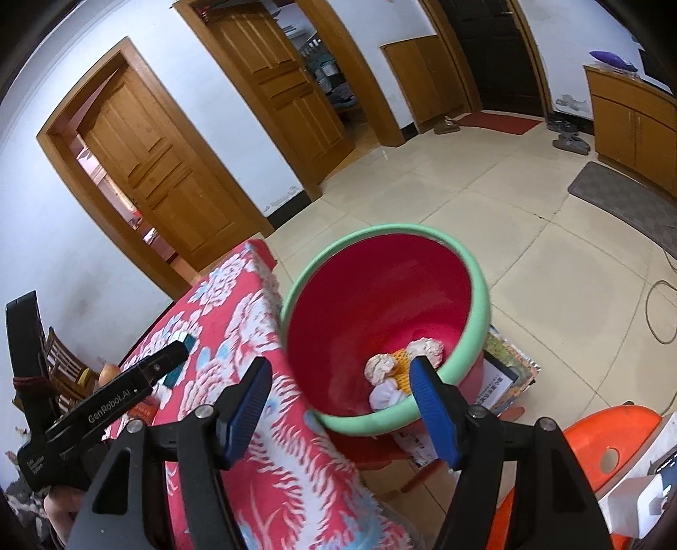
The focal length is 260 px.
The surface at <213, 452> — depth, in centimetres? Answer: roughly 6.1 centimetres
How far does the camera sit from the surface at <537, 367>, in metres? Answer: roughly 0.326 metres
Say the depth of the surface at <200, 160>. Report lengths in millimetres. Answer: roughly 1511 millimetres
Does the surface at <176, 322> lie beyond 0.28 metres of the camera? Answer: yes
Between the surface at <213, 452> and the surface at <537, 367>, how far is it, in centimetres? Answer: roughly 45.9 centimetres
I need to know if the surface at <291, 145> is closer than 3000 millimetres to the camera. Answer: yes
